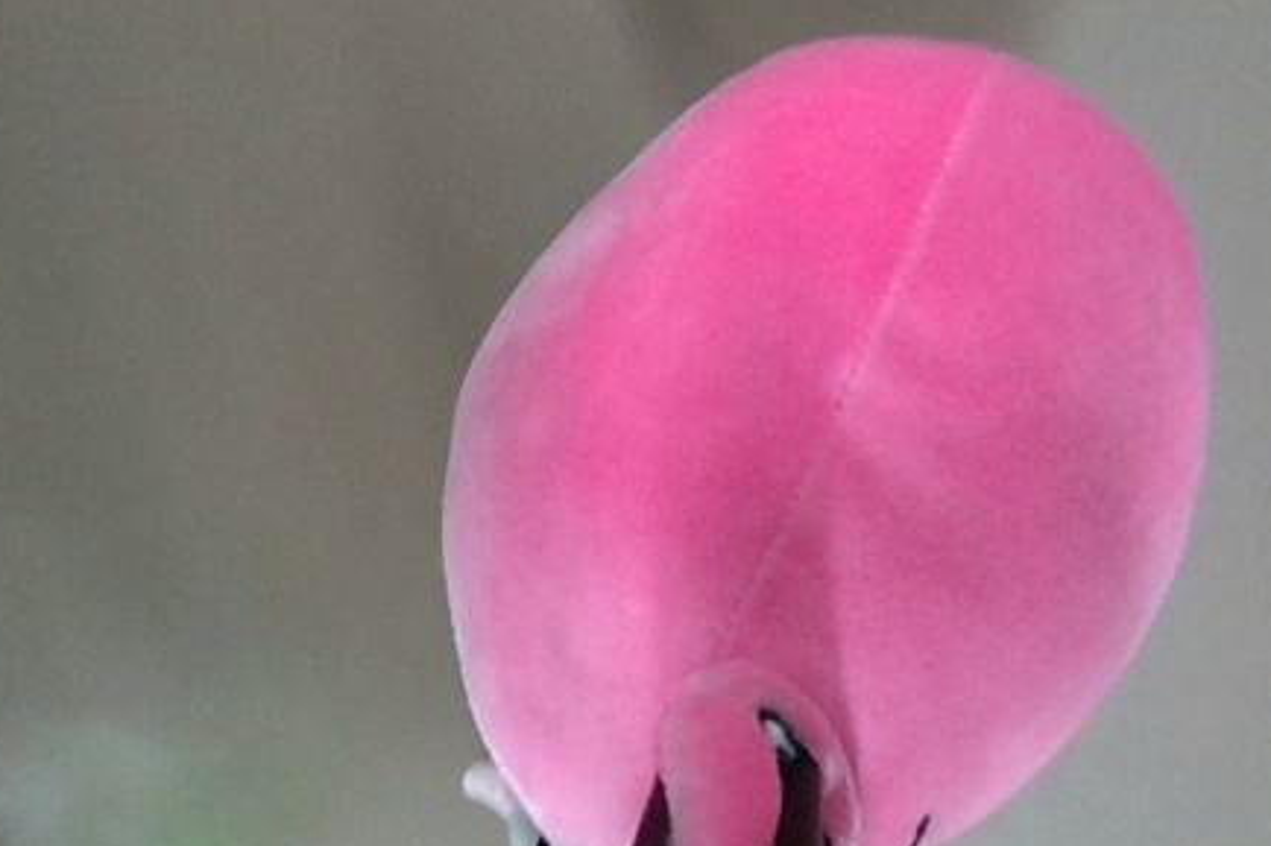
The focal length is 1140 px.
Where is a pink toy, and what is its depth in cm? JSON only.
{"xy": [830, 425], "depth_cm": 15.2}
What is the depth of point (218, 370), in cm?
49.3
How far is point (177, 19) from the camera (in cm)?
40.6
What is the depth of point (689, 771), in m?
0.127
